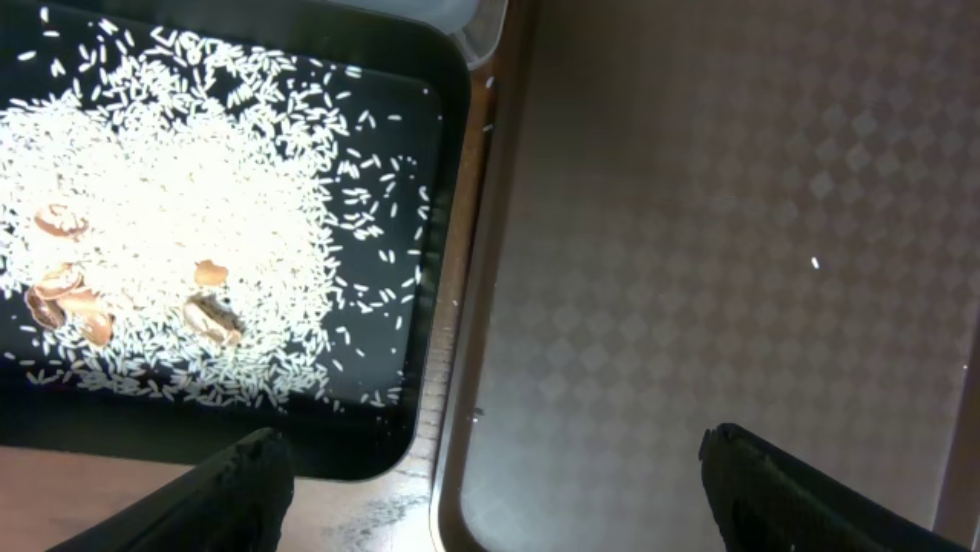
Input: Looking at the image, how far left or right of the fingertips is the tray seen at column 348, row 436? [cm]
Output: Left 6.9 cm.
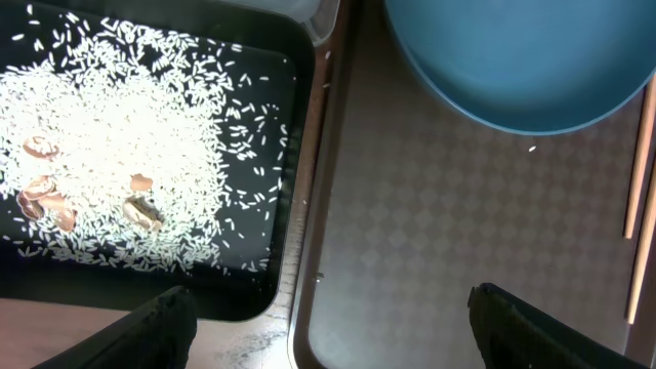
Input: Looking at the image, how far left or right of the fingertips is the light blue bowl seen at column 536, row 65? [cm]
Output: Right 15.7 cm.
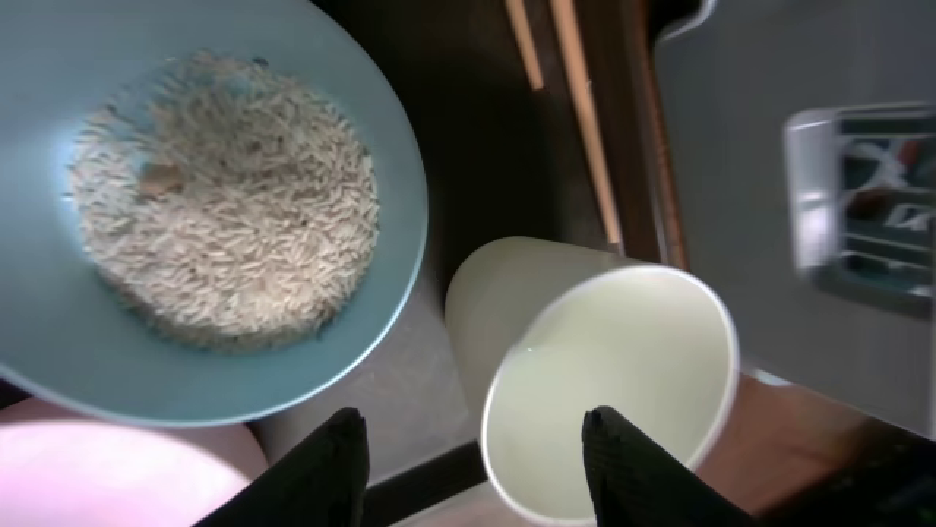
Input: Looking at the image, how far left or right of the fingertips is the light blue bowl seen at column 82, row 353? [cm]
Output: Left 10.8 cm.
